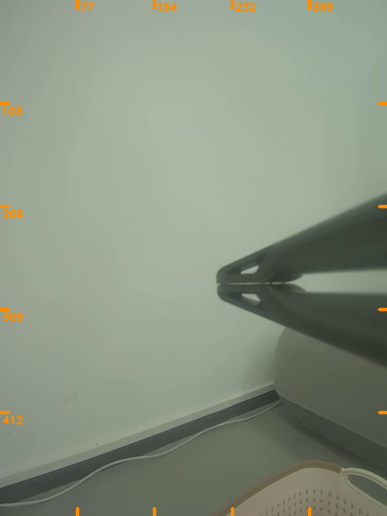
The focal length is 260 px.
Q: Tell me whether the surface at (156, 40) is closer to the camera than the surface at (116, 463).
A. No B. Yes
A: A.
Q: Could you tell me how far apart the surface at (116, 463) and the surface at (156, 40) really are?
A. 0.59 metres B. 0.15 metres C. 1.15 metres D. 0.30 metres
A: C.
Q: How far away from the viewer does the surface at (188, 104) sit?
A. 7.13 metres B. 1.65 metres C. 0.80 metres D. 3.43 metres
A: C.
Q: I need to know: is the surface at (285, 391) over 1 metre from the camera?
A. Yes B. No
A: B.
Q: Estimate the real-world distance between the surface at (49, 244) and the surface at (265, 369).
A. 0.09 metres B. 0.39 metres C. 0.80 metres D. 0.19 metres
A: C.
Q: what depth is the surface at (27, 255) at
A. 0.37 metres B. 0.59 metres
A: B.
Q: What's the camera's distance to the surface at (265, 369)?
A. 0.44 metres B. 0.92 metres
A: B.
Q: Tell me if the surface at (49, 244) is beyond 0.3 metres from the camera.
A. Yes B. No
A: A.
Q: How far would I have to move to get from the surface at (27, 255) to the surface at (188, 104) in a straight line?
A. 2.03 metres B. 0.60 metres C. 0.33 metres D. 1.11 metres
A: B.
